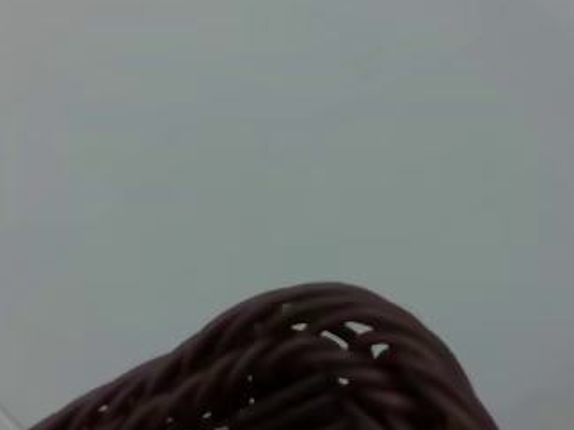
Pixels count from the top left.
| real distance point (x=528, y=306) to point (x=546, y=173) | 59 mm |
| estimated 3D distance, point (x=276, y=23) to point (x=253, y=153) | 61 mm |
| point (x=226, y=185) range from camera | 506 mm |
| point (x=253, y=153) camera distance | 502 mm |
| point (x=276, y=23) depth from viewpoint | 498 mm |
| point-to-point distance point (x=228, y=103)–point (x=550, y=205) | 155 mm |
